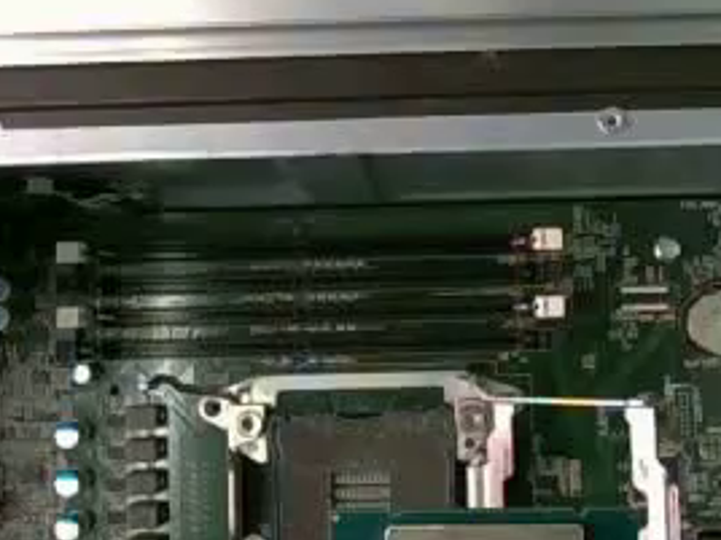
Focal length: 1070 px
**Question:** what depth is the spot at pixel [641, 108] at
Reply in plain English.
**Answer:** It's about 191 millimetres away.

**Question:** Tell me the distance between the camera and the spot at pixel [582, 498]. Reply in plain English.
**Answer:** Estimated at 332 millimetres.

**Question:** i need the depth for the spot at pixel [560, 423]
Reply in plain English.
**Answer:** Around 335 millimetres.

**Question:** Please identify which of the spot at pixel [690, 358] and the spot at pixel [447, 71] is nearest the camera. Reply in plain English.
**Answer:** Should be the spot at pixel [447, 71].

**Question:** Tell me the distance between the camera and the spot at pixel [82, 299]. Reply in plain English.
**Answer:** Close to 334 millimetres.

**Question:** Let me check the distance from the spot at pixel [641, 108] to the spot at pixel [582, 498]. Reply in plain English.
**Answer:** Around 175 millimetres.

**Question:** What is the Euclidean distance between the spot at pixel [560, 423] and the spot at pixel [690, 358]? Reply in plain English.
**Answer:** I'd say 46 millimetres.

